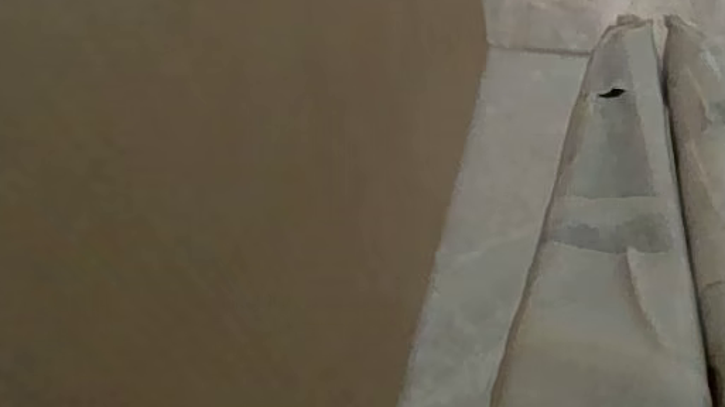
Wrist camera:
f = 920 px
<question>What's the depth of the surface at (191, 116) in this frame? Tell me briefly.</question>
<answer>Roughly 42.6 cm from the viewpoint.</answer>
<question>quick check: the surface at (489, 310) or the surface at (12, 0) closer to cam? Tell me briefly.</question>
<answer>Closer: the surface at (12, 0)</answer>
<question>How do the surface at (233, 393) and the surface at (6, 48) compare, which is closer to the camera? Tell me briefly.</question>
<answer>It's the surface at (6, 48).</answer>
